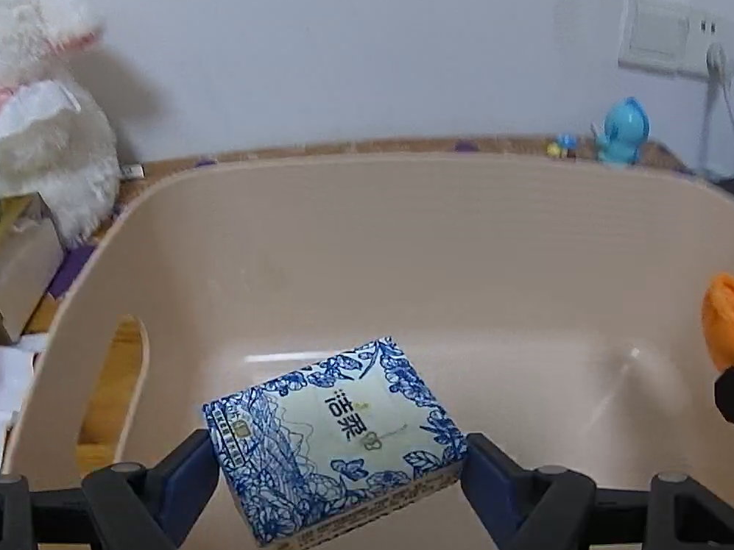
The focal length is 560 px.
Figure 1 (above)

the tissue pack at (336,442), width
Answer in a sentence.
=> The physical width of the tissue pack at (336,442) comes out to 0.062 m.
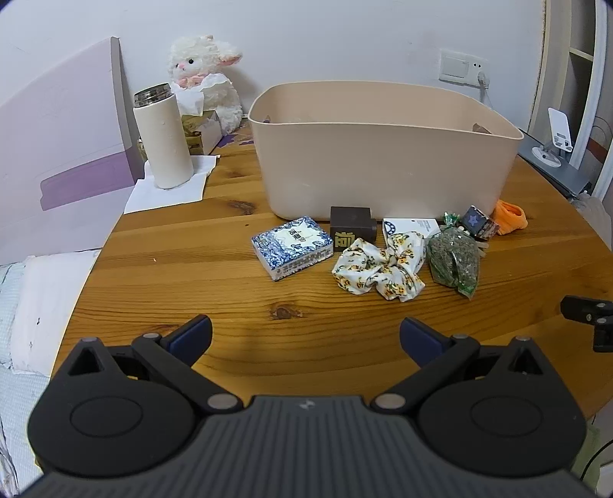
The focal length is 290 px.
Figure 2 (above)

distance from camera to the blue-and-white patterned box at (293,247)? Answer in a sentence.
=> The camera sees the blue-and-white patterned box at (293,247) at a depth of 0.260 m.
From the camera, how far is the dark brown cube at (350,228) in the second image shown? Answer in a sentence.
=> The distance between the lens and the dark brown cube at (350,228) in the second image shown is 0.267 m.
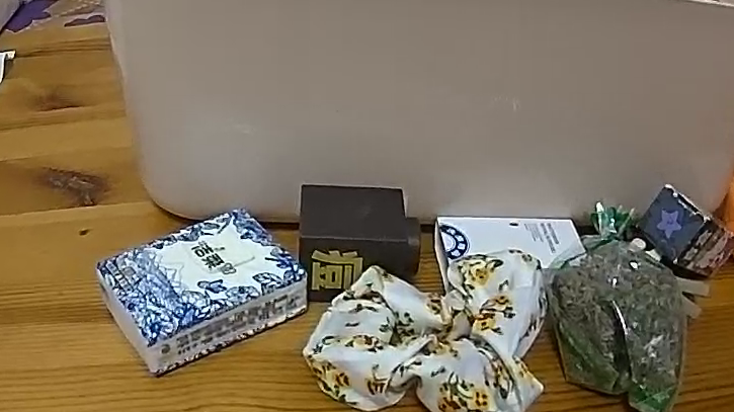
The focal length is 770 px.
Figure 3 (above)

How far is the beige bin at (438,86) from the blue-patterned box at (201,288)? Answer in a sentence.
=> Between the beige bin at (438,86) and the blue-patterned box at (201,288), the distance is 0.113 m.
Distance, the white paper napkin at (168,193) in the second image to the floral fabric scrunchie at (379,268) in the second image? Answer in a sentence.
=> The Euclidean distance from the white paper napkin at (168,193) in the second image to the floral fabric scrunchie at (379,268) in the second image measures 0.320 m.
